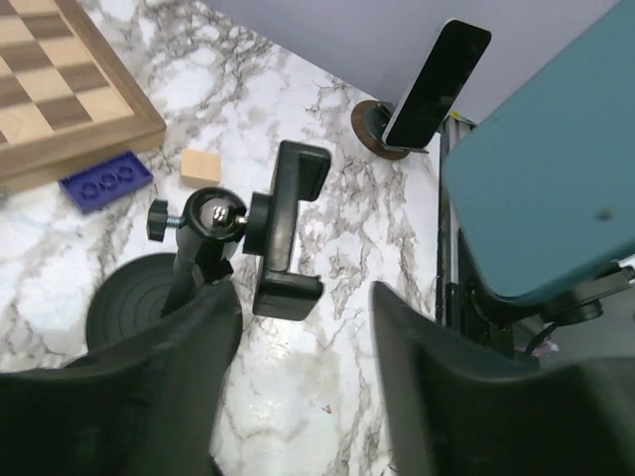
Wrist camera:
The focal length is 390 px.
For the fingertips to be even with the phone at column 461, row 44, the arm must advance 12.6in.
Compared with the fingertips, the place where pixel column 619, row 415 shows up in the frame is lower.
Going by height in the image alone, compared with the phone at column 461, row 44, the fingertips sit lower.
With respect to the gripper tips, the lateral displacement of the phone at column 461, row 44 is 5.9in to the right.
